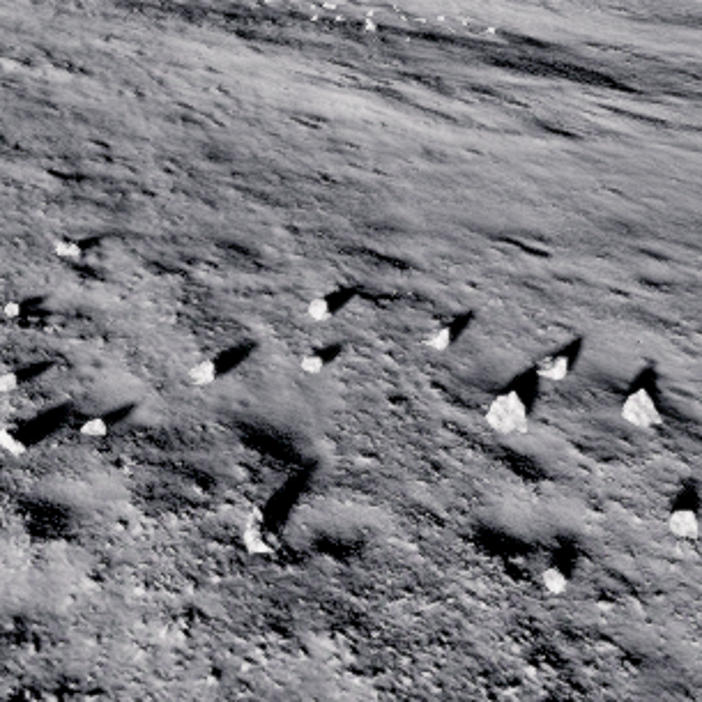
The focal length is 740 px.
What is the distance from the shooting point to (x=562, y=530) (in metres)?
6.36

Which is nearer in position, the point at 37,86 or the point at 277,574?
the point at 277,574

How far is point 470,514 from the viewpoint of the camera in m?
6.44

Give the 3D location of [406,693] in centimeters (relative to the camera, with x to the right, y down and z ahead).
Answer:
(38, 221, 510)

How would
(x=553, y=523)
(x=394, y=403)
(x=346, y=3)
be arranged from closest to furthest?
(x=553, y=523) < (x=394, y=403) < (x=346, y=3)

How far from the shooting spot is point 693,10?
37.0 m

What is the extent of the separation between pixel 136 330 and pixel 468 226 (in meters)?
5.57

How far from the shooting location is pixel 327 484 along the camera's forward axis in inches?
261

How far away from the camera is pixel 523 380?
26.6ft

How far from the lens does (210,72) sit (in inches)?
716

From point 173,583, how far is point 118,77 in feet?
47.9

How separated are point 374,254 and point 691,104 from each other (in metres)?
14.3

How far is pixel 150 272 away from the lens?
9.52 m

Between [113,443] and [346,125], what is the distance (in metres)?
10.5

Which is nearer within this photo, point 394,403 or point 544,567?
point 544,567

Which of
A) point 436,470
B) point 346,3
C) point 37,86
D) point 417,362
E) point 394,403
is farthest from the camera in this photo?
point 346,3

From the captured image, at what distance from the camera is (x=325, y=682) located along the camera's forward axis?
513 centimetres

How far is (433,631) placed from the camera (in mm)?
5484

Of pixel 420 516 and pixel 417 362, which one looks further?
pixel 417 362

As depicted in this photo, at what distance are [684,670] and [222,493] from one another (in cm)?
375

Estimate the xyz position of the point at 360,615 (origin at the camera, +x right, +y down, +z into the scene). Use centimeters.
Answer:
(8, 187, 556)

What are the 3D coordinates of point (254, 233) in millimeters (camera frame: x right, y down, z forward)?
(-1391, -1759, 10702)

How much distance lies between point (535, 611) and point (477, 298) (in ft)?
15.6
